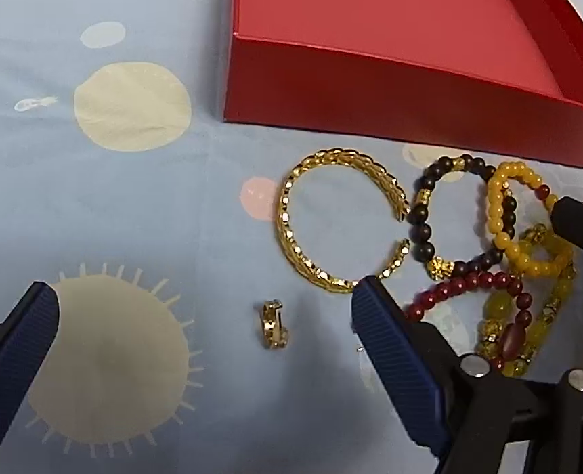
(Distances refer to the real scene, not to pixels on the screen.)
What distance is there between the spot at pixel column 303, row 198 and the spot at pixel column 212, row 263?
I get 46 millimeters.

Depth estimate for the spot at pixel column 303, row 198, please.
The spot at pixel column 303, row 198 sits about 169 millimeters away.

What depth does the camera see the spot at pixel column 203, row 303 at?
I'd say 145 millimeters.

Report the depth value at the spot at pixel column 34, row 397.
117 millimeters, roughly.

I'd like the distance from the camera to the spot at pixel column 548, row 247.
Roughly 190 millimeters.

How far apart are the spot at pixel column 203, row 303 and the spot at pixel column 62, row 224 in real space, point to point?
Best guess: 62 millimeters.

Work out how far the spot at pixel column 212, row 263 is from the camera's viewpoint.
The camera is 151 millimeters from the spot at pixel column 212, row 263.

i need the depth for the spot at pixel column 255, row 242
It's 158 millimeters away.

